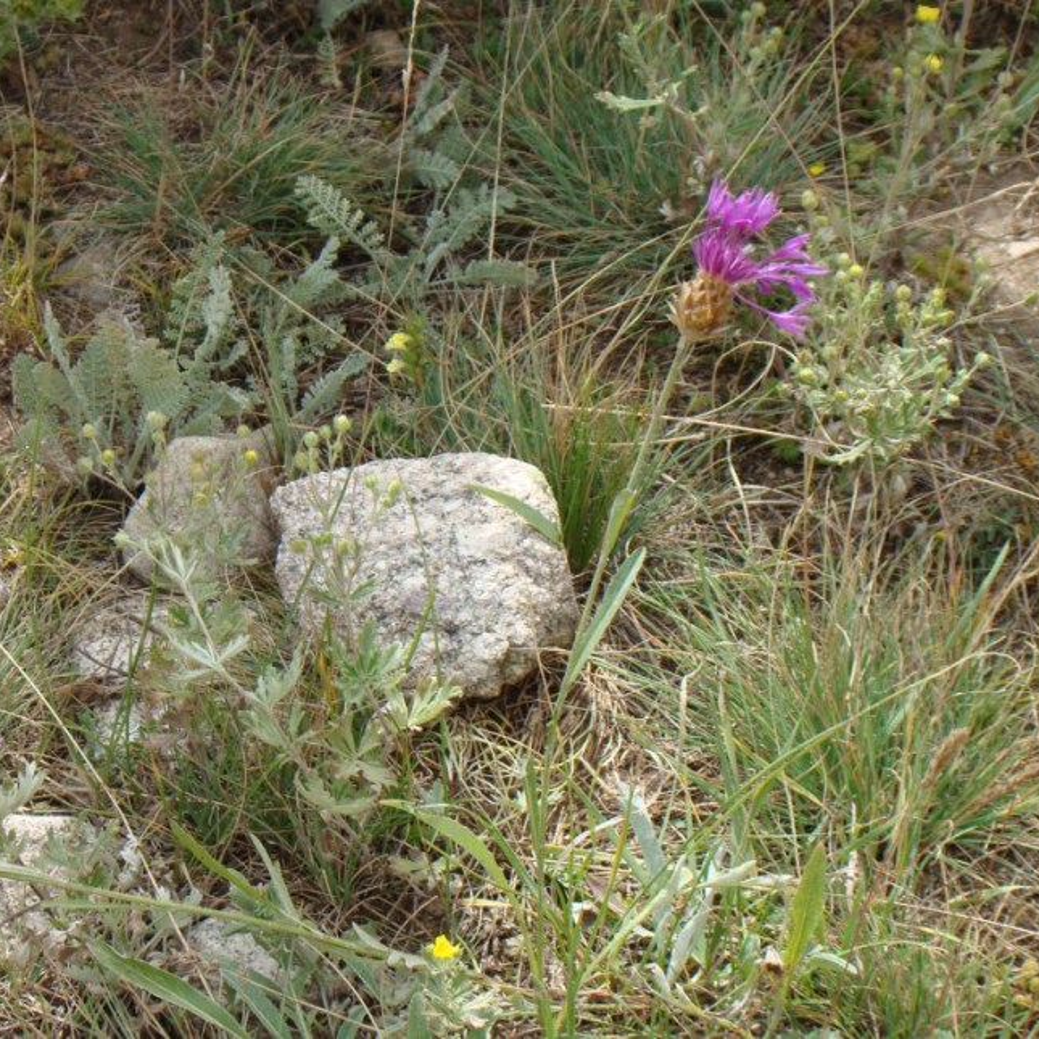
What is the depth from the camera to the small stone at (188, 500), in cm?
258.2
